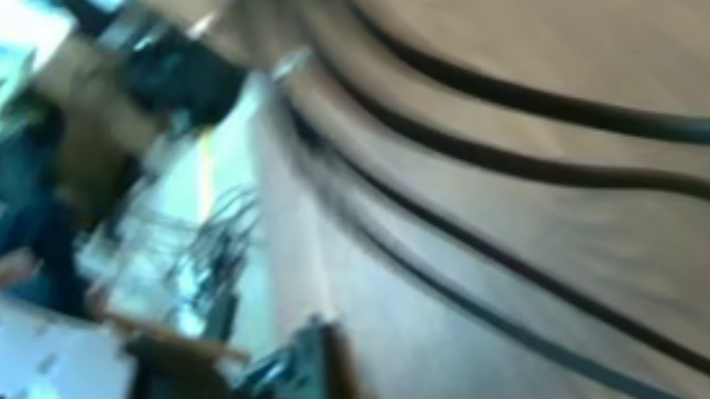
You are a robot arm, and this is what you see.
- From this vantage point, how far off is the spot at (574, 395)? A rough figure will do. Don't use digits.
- forty-one centimetres
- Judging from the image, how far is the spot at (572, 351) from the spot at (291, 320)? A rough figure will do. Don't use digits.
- twenty-eight centimetres
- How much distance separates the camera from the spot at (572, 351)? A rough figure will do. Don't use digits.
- forty-two centimetres
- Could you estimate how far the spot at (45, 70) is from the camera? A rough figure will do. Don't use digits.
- three hundred thirty-seven centimetres
